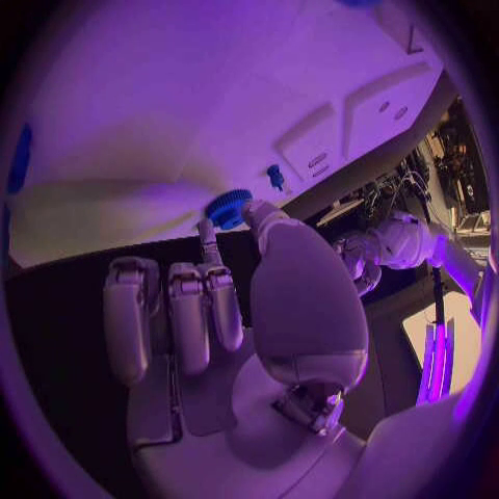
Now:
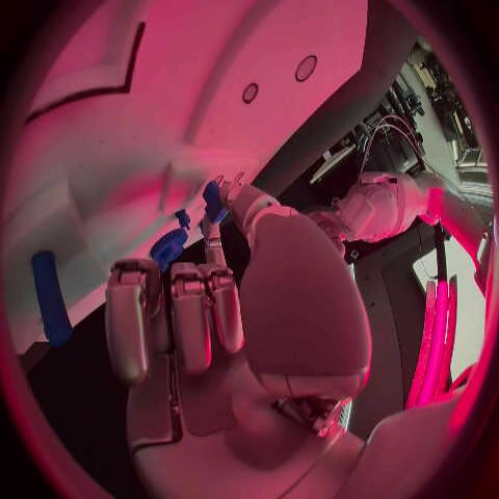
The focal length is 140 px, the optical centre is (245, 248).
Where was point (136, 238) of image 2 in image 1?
[228, 159]
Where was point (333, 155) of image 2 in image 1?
[341, 204]
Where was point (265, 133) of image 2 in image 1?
[357, 143]
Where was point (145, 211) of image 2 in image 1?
[273, 127]
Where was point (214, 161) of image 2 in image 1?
[336, 136]
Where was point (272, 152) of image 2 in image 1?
[343, 165]
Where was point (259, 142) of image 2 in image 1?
[350, 148]
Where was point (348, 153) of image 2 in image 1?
[356, 205]
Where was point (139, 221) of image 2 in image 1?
[257, 135]
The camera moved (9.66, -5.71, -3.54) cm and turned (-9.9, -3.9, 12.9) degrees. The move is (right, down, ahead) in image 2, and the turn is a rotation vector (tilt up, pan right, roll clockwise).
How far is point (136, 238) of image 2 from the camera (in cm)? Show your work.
In image 1: (228, 159)
Lens distortion: too large to triangulate
Depth ≈ 12.3 cm
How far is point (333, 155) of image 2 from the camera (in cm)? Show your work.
In image 1: (341, 204)
Lens distortion: too large to triangulate
Depth ≈ 115.4 cm
